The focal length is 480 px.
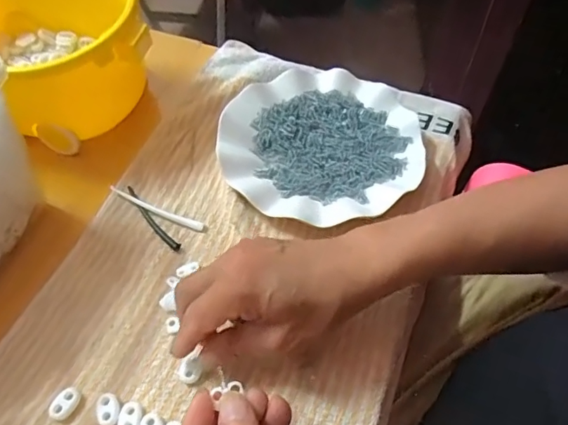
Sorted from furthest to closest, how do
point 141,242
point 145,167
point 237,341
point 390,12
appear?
point 390,12 > point 145,167 > point 141,242 > point 237,341

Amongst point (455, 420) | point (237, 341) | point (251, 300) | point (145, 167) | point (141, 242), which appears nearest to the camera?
point (251, 300)

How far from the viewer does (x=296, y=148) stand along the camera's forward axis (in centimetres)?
44.6

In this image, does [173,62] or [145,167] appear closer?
[145,167]

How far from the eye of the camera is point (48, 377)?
336 mm

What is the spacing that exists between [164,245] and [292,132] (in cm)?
16.0

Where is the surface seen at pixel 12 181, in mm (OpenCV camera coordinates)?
(-204, -23, 358)

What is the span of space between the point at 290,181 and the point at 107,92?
0.18 m

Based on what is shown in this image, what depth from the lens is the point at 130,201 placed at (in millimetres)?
422

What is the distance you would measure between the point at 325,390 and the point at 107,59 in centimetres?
31.7

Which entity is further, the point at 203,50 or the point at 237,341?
the point at 203,50

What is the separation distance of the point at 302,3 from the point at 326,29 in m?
0.13

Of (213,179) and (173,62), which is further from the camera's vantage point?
(173,62)

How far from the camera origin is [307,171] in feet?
1.42

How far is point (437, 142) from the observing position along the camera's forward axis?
46.3 centimetres

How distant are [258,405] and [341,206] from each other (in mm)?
197

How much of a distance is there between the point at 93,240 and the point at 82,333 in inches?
3.28

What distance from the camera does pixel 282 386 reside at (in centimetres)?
32.8

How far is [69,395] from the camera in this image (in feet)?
1.06

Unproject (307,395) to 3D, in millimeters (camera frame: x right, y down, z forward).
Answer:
(16, 127, 325)

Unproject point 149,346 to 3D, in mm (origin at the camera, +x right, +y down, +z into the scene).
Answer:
(-100, 100, 351)

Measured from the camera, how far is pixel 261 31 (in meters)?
1.49

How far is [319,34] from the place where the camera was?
1.53m
